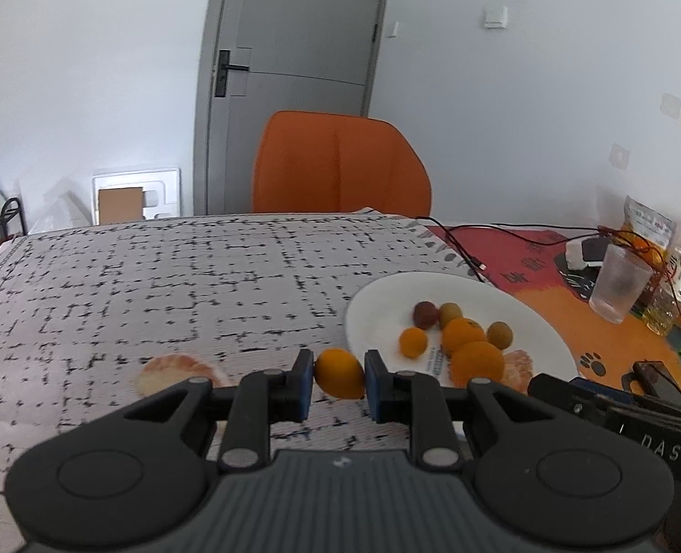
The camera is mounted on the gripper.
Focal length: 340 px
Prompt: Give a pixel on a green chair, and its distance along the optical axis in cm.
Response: I can't answer that: there isn't a green chair in the photo.

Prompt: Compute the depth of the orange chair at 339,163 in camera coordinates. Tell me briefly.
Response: About 81.9 cm from the camera.

